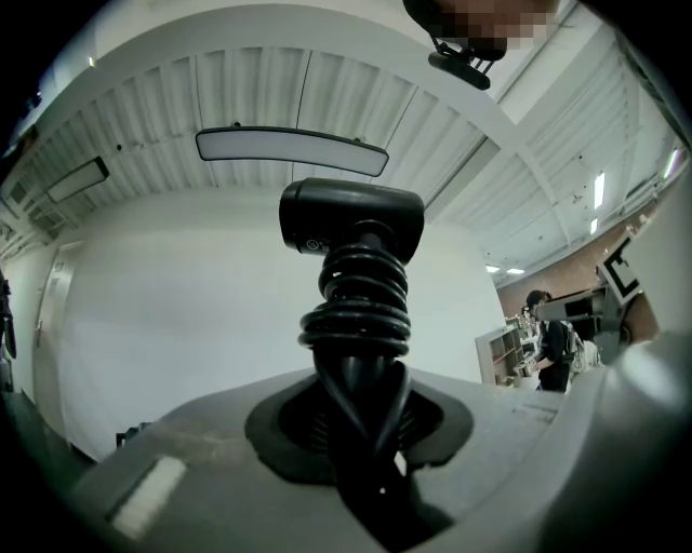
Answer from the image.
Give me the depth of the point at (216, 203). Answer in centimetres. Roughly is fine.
105 centimetres
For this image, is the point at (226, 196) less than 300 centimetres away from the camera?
yes
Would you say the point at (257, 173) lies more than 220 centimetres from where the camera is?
no
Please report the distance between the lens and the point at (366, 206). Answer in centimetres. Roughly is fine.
12 centimetres
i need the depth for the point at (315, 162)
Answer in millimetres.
845 millimetres
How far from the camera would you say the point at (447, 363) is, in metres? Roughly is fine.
1.15 metres
